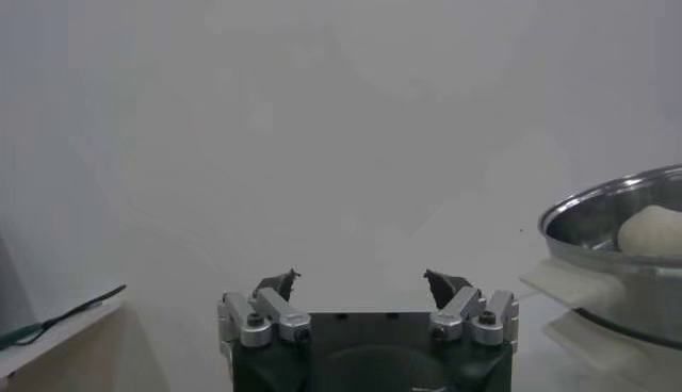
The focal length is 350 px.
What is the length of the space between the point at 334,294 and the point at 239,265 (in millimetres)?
187

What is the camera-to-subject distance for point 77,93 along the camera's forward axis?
61.4 centimetres

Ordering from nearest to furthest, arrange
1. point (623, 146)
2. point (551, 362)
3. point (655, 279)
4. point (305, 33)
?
point (655, 279) → point (551, 362) → point (305, 33) → point (623, 146)

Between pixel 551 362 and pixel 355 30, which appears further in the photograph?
pixel 355 30

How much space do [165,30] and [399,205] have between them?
515mm

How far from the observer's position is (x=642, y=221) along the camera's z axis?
387mm

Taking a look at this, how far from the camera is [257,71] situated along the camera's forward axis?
616 millimetres

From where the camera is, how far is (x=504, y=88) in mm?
635

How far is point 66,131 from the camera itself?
621 millimetres

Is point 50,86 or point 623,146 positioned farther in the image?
point 623,146

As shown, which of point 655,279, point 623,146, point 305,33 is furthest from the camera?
point 623,146

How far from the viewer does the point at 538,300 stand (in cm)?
64.7

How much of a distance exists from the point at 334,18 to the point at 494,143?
1.203ft

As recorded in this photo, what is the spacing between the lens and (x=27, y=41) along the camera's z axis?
0.60 m

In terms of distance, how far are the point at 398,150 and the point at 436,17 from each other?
242mm

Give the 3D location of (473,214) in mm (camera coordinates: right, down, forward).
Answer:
(248, 32, 662)

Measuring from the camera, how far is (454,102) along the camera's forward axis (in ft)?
2.08

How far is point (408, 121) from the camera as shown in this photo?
25.01 inches

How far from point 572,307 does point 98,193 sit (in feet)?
2.40

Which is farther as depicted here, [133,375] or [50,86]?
[133,375]

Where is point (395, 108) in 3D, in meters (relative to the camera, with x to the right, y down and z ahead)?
(0.096, -0.161, 0.631)

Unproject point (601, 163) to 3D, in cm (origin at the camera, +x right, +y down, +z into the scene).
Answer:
(49.4, -6.5, 66.3)

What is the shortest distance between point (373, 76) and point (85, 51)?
50.6 cm
